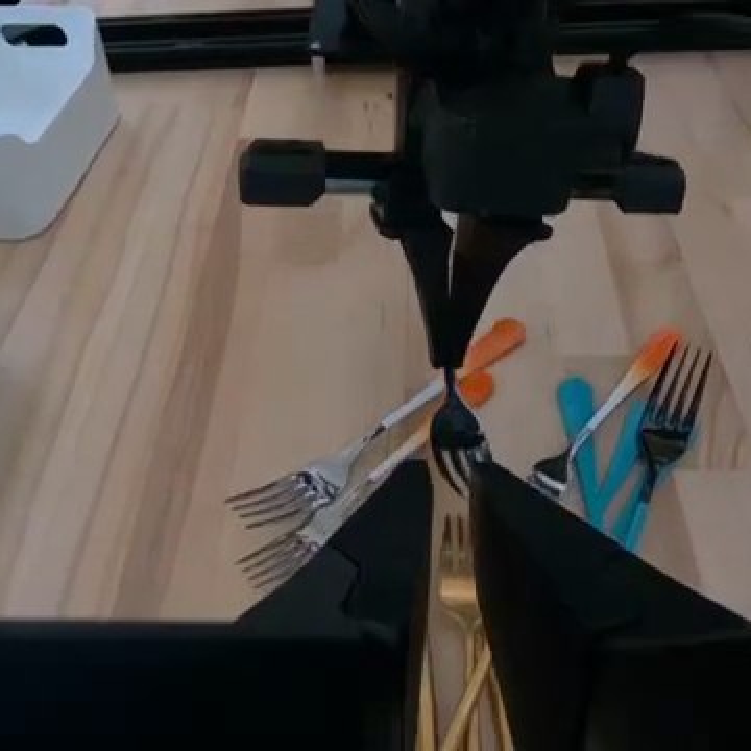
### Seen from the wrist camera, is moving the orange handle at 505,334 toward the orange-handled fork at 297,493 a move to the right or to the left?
left

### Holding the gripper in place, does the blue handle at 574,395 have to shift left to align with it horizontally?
yes

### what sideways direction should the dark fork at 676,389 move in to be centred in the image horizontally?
left

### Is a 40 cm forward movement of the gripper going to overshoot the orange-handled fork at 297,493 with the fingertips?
yes

